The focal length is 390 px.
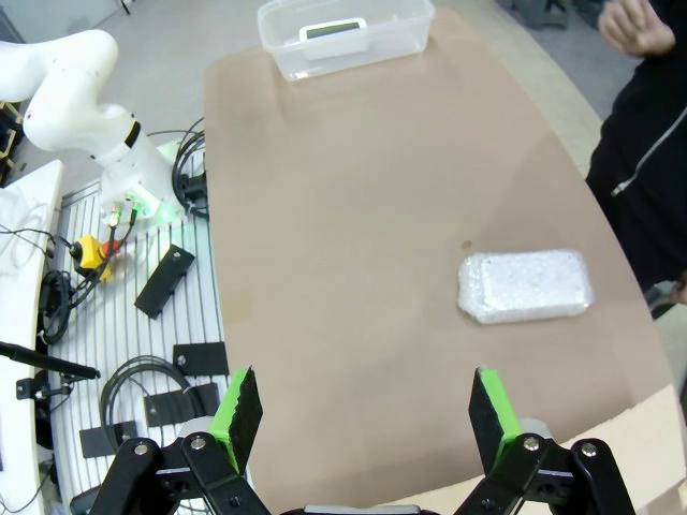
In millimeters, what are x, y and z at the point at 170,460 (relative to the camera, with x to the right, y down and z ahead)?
(-47, 52, 89)

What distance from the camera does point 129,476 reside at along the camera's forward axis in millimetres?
75

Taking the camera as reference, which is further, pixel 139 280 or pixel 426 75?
pixel 139 280

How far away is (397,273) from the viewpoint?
520 mm

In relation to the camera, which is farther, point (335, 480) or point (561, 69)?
point (561, 69)

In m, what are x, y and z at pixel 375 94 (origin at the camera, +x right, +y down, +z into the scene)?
(0.056, -0.311, 0.657)

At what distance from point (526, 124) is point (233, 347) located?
59.1 cm

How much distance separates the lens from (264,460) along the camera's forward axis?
17.47 inches

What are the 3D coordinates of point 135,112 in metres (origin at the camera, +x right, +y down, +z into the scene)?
(-1.339, -0.995, 2.120)

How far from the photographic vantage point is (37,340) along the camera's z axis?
0.69 metres

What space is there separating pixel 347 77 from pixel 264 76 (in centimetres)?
17.4

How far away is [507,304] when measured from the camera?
1.412ft

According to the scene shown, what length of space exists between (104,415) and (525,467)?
30.47 inches

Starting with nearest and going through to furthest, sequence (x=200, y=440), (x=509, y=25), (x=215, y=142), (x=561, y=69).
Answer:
(x=200, y=440) → (x=215, y=142) → (x=561, y=69) → (x=509, y=25)

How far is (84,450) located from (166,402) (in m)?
0.24

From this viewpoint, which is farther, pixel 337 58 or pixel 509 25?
pixel 509 25

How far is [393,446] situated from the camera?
43.3 centimetres

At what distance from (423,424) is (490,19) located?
2.56m

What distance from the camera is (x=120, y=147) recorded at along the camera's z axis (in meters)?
0.63

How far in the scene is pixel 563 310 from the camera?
431 mm

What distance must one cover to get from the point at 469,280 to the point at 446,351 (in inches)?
3.69

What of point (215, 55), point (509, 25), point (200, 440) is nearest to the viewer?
point (200, 440)

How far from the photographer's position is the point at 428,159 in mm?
586
